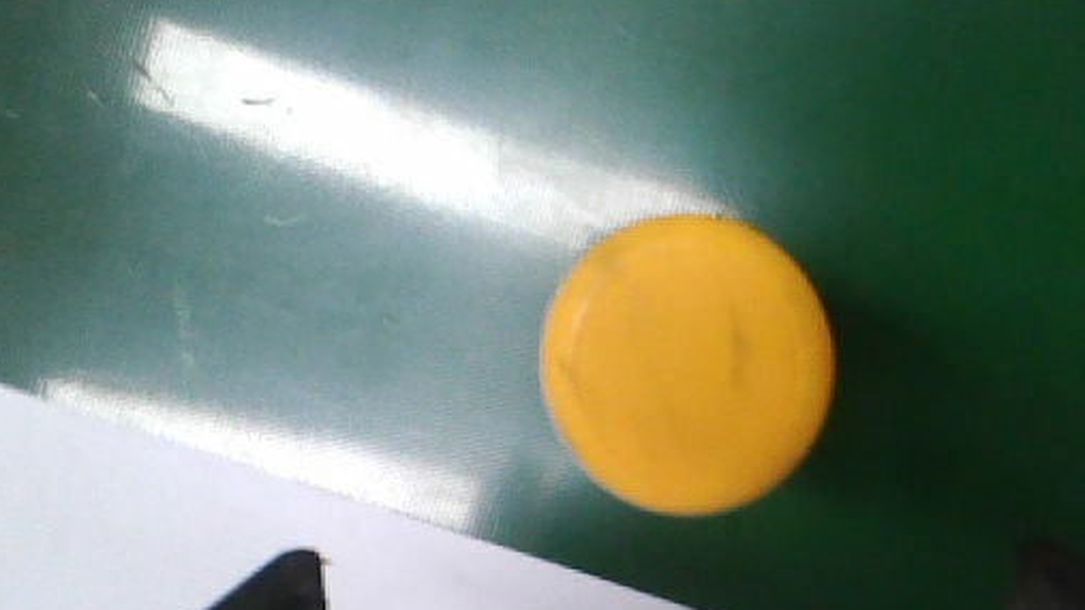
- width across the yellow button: 4 cm
